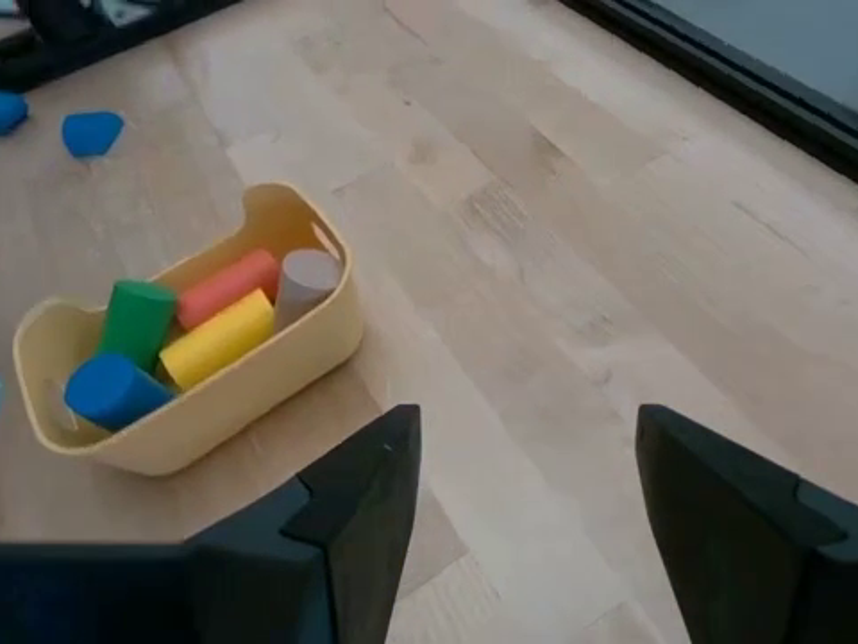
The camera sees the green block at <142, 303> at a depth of 28 cm.
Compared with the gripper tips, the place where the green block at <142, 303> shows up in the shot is higher.
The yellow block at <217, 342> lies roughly 23 cm from the fingertips.
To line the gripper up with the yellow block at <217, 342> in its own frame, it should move 14 cm to the left and 6 cm down.
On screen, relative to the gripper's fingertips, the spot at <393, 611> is lower.
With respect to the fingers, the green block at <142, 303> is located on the left.
